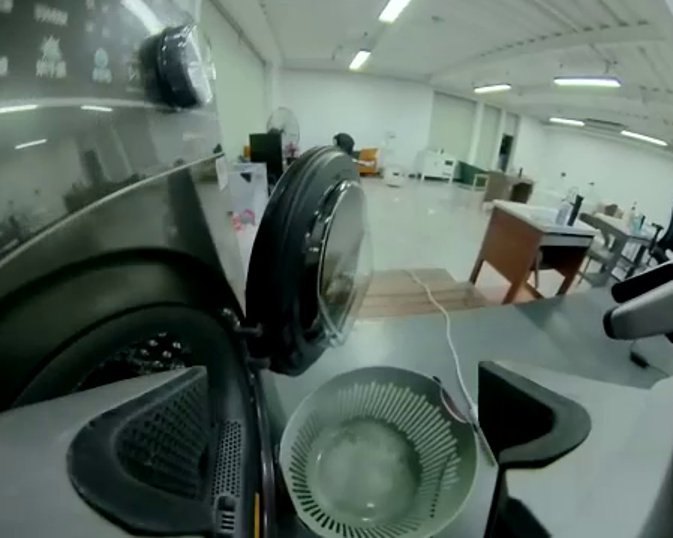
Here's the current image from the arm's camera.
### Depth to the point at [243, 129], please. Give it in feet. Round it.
10 feet.

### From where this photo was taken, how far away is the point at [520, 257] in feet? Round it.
3 feet.

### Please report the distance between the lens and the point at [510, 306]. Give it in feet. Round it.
3 feet.

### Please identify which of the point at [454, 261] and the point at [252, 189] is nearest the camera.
The point at [252, 189].

